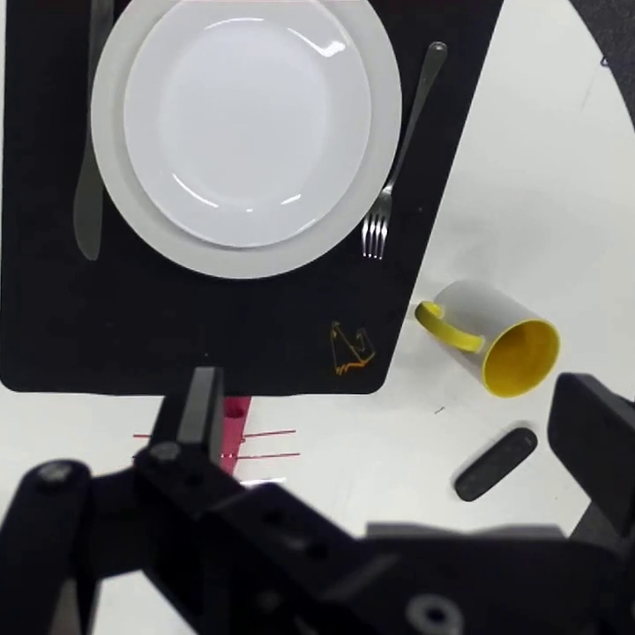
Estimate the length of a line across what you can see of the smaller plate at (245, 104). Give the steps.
Actual size ~ 18.9 cm
Edge pixels: (124, 125), (370, 123)
Size in the image = sqrt((370 - 124)**2 + (125 - 123)**2) = 246 px
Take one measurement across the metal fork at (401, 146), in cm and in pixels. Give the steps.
Actual size ~ 18.7 cm
Edge pixels: (367, 257), (435, 41)
Size in the image = sqrt((435 - 367)**2 + (257 - 41)**2) = 226 px
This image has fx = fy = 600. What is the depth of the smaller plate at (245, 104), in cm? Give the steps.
Distance = focal length * actual size / size in the image = 600 * 18.9 / 246 = 46.1 cm
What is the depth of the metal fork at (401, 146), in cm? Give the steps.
Distance = focal length * actual size / size in the image = 600 * 18.7 / 226 = 49.6 cm
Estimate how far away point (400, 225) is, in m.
0.557
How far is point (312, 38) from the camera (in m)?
0.444
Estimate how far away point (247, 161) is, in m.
0.476
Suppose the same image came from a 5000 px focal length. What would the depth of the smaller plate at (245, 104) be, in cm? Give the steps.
Distance = focal length * actual size / size in the image = 5000 * 18.9 / 246 = 384.1 cm
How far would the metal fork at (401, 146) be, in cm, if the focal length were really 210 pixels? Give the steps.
Distance = focal length * actual size / size in the image = 210 * 18.7 / 226 = 17.4 cm
